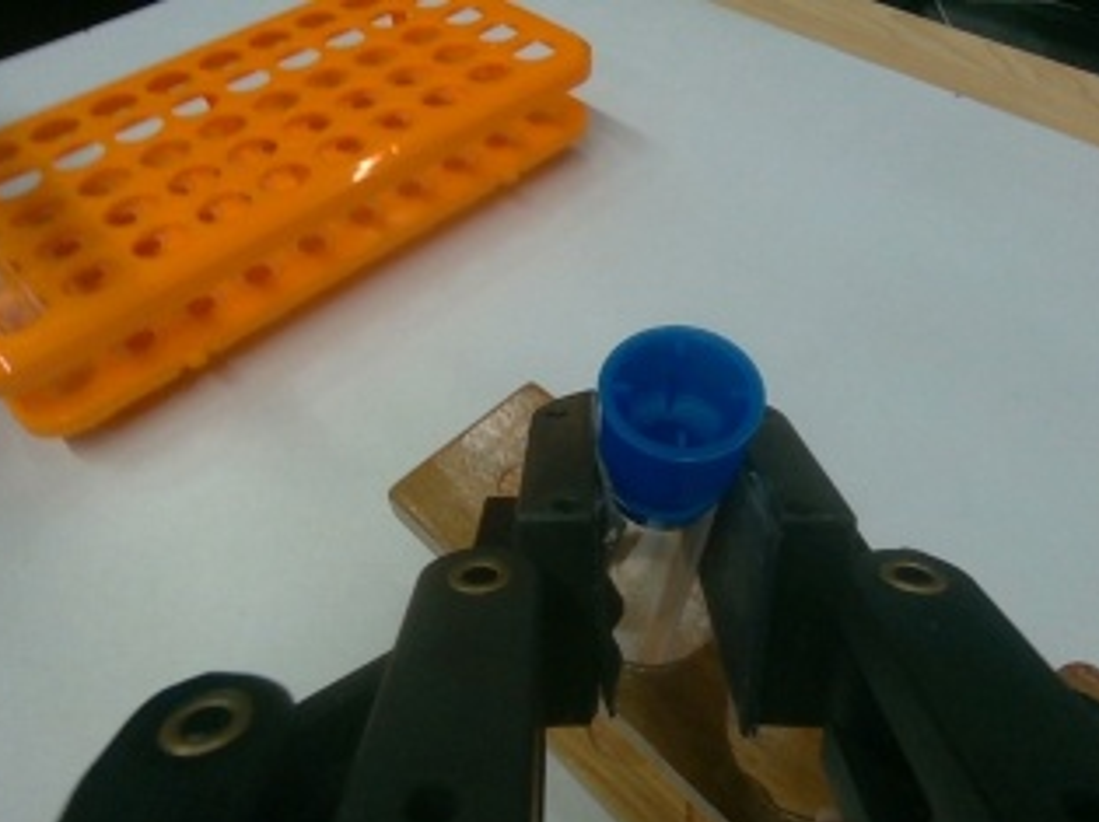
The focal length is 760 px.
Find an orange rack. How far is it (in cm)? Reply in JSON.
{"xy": [187, 201], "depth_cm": 24.9}
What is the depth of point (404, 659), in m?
0.060
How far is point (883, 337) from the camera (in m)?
0.262
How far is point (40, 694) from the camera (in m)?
0.201
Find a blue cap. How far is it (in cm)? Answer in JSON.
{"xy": [677, 376], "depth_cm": 8.5}
